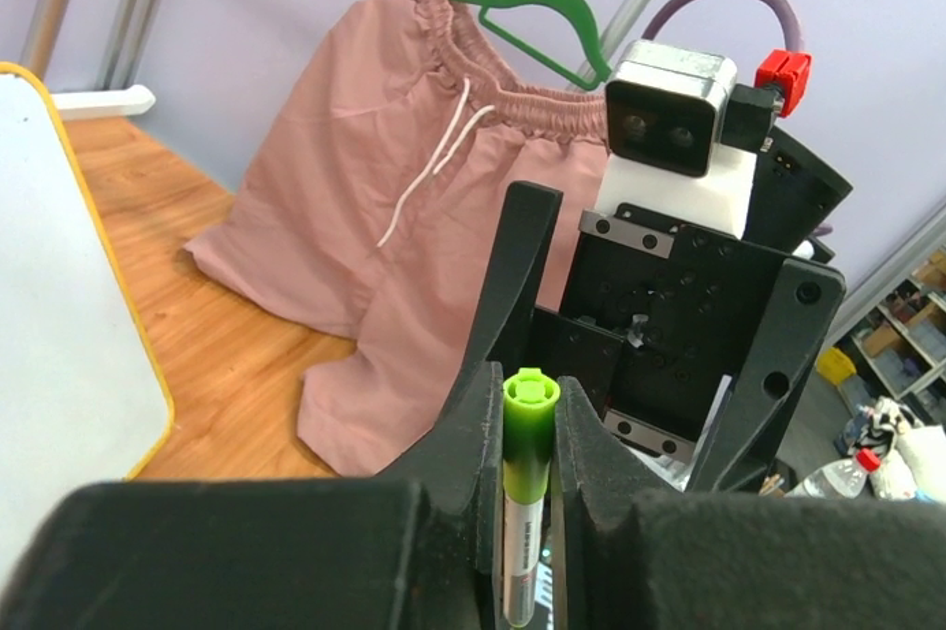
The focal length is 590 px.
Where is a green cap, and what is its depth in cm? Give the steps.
Position in the image: (528, 390)
Edge pixels: (531, 368), (531, 502)
Size in pixels = 502 - 368 = 134 px
Real size ≈ 2.9 cm
Distance from the camera = focal length * real size / size in pixels = 590 * 2.9 / 134 = 12.8 cm
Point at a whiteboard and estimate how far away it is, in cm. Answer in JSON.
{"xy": [56, 403], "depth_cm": 36.3}
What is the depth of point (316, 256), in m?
0.711
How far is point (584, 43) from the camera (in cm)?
53.8
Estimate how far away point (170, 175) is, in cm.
76.1
